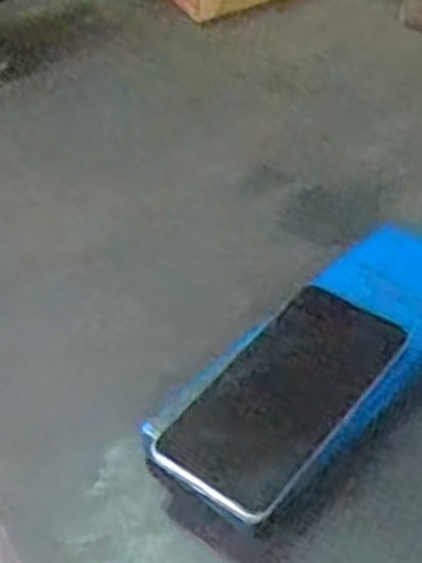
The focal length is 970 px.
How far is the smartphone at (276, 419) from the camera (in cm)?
56.3
